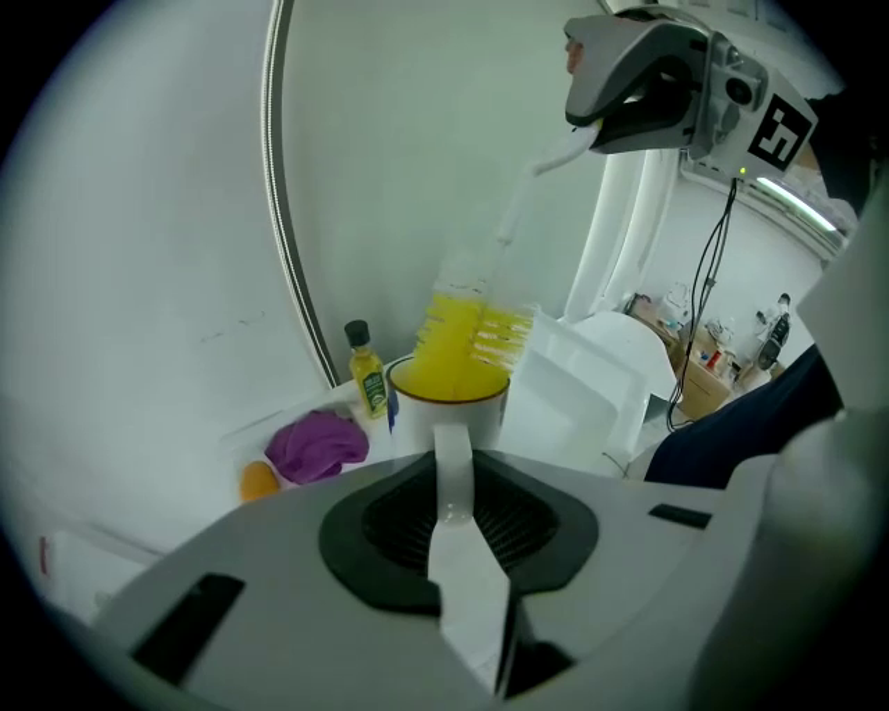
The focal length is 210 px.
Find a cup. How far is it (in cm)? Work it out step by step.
Pixel: (414, 415)
Edges: (387, 407), (505, 402)
Span in pixels = √((505 − 387)² + (407 − 402)²) = 118 px
Real span ≈ 6.7 cm
Distance = focal length × real span ÷ span in pixels = 210 × 6.7 ÷ 118 = 11.9 cm
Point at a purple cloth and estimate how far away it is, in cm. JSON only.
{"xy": [310, 450], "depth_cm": 32.0}
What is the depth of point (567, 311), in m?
1.536
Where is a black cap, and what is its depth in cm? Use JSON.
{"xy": [356, 329], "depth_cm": 28.1}
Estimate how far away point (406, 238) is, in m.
0.488
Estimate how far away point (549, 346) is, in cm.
65.9
